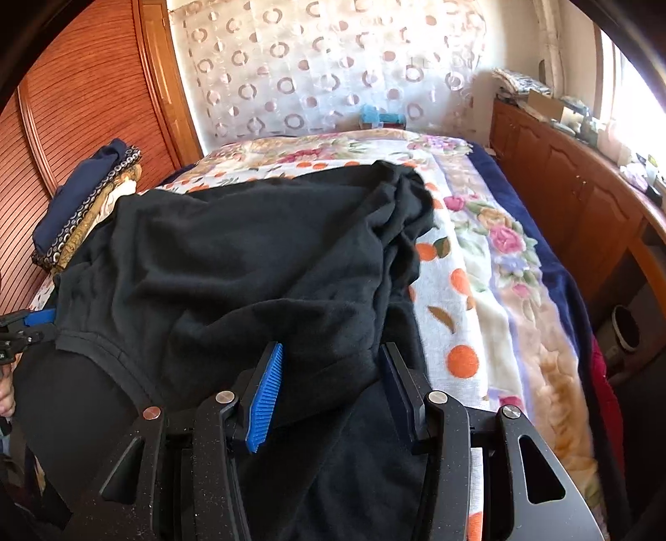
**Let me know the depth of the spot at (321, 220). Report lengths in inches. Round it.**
7 in.

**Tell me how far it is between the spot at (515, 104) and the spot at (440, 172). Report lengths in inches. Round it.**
43 in.

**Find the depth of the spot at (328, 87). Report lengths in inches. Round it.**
56 in.

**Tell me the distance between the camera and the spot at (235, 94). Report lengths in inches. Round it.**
58 in.

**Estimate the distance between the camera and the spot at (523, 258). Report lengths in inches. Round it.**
20 in.

